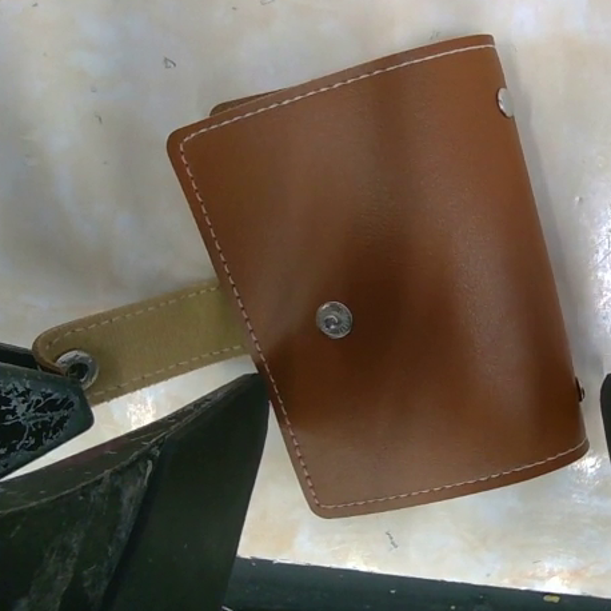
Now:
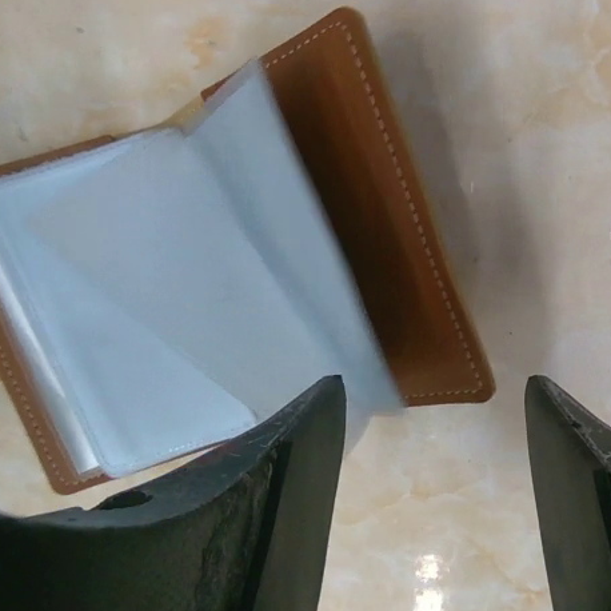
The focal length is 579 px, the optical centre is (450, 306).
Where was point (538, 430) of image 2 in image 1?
on the gripper
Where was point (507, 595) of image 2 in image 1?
out of view
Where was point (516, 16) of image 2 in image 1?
out of view
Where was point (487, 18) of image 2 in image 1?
out of view
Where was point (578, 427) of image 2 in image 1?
on the gripper
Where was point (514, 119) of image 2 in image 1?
out of view
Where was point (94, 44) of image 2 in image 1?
out of view
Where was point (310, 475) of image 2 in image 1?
on the gripper
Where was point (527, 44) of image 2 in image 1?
out of view
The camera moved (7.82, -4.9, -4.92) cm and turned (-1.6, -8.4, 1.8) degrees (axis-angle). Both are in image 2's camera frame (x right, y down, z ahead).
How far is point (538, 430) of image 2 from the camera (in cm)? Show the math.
Match in image 1: it moves with the camera, so can't triangulate
Estimated depth ≈ 12.8 cm
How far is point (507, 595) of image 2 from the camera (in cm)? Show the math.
Match in image 1: out of view, so can't triangulate
Estimated depth ≈ 20.3 cm
